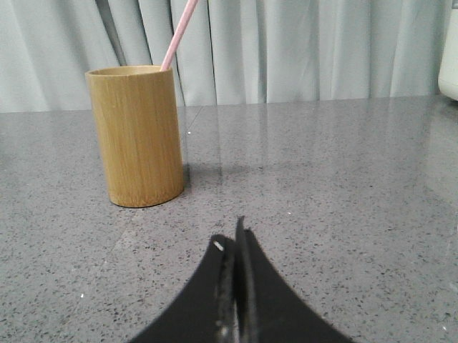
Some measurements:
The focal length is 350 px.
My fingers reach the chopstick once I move 0.048 m left, 0.067 m up and 0.251 m forward.
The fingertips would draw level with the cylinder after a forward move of 0.217 m.
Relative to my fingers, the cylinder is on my left.
